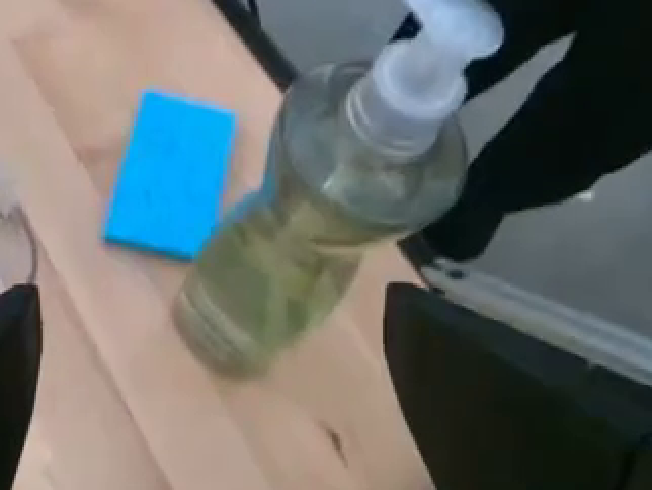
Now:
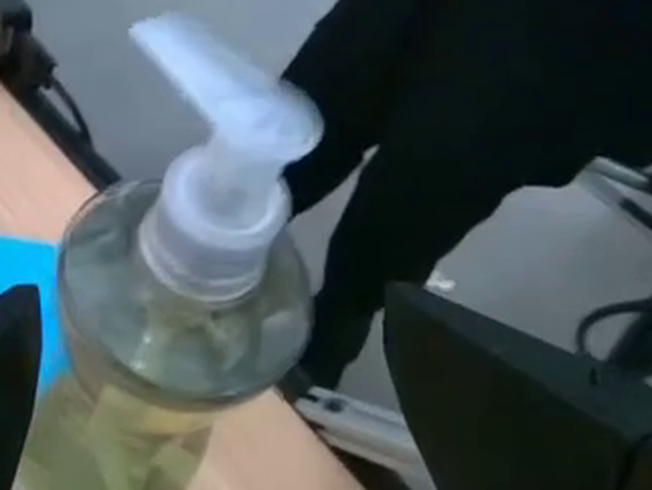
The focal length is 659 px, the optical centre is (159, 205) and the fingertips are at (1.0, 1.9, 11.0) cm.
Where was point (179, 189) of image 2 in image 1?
[385, 71]
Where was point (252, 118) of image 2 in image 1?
[453, 24]
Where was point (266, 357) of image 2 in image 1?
[425, 203]
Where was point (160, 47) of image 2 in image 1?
out of view
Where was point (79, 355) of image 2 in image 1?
[279, 186]
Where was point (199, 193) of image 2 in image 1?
[401, 75]
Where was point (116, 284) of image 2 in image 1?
[322, 134]
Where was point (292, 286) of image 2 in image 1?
[454, 156]
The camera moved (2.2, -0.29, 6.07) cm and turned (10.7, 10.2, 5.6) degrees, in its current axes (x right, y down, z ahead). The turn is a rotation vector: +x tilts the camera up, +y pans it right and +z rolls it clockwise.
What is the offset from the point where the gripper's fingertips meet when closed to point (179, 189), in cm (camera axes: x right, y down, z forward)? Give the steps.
Same point in image 1: (385, 71)
Lens distortion: small
Corrected for the turn = (385, 71) rotated by (-10.7, -10.2, -5.6) degrees = (249, 184)
Parallax in x = 249 − 179 = 70 px
Pixels from centre = 249 − 159 = 90 px
Depth = (focal length × move right − pixels from centre × move ahead) ÷ parallax = (659 × 2.2 − 90 × 6.07) ÷ 70 = (1449.8 − 546.3) ÷ 70 = 903.5 ÷ 70 = 12.9 cm
Right of the camera = (x − centre x) × depth ÷ focal length = (179 − 159) × 12.9 ÷ 659 = 0.4 cm
Down from the camera = (y − centre y) × depth ÷ focal length = (189 − 205) × 12.9 ÷ 659 = -0.3 cm
From the fingertips = (right, down, depth) − fingertips = (0.4, -0.3, 12.9) − (1.0, 1.9, 11.0) = (-0.6, -2.2, 1.9) cm
Between the fingers? no
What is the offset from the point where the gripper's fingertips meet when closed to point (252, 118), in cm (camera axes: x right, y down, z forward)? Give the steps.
Same point in image 1: (453, 24)
Lens distortion: too large to triangulate
Depth by eye ≈ 11.4 cm
Right of the camera = (x − centre x) × depth ÷ focal length = (252 − 159) × 11.4 ÷ 659 = 1.6 cm
Down from the camera = (y − centre y) × depth ÷ focal length = (118 − 205) × 11.4 ÷ 659 = -1.5 cm
From the fingertips = (right, down, depth) − fingertips = (1.6, -1.5, 11.4) − (1.0, 1.9, 11.0) = (0.6, -3.4, 0.4) cm
Between the fingers? no
